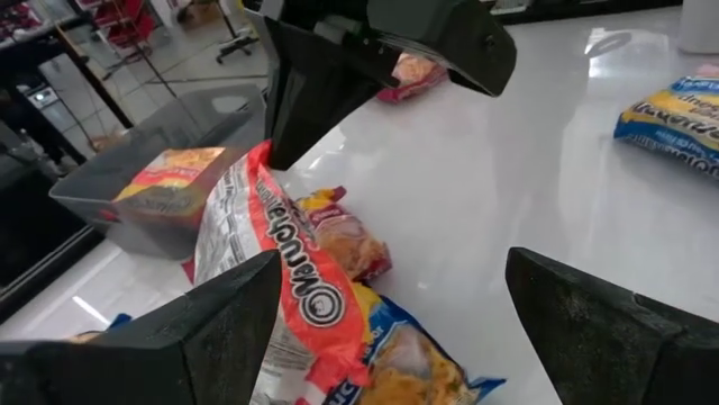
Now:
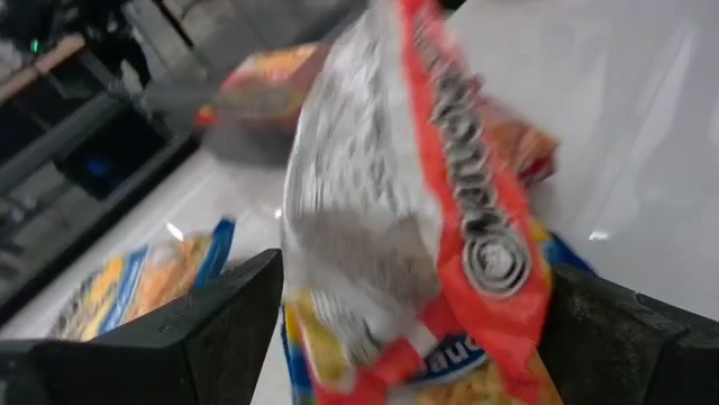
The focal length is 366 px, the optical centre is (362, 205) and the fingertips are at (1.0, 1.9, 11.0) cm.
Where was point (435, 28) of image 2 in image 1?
[268, 183]
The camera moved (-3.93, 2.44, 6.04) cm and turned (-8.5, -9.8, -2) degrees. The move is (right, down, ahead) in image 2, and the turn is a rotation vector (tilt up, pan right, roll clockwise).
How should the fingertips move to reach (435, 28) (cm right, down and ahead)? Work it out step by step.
Match in image 1: (268, 183)
Lens distortion: small
Corrected for the turn = (268, 183) rotated by (8.5, 9.8, 2) degrees = (333, 127)
Shift in x = 333 − 435 = -102 px
Pixels from centre = 333 − 362 = -29 px
Depth = (focal length × move right − pixels from centre × move ahead) ÷ shift = (366 × (-3.93) − (-29) × 6.04) ÷ (-102) = (-1438.38 − (-175.16)) ÷ (-102) = -1263.22 ÷ (-102) = 12.4 cm
Right of the camera = (x − centre x) × depth ÷ focal length = (435 − 362) × 12.4 ÷ 366 = 2.5 cm
Down from the camera = (y − centre y) × depth ÷ focal length = (28 − 205) × 12.4 ÷ 366 = -6.0 cm
From the fingertips = (right, down, depth) − fingertips = (2.5, -6.0, 12.4) − (1.0, 1.9, 11.0) = (1.5, -7.9, 1.4) cm
Is that point where the fingertips would close? no
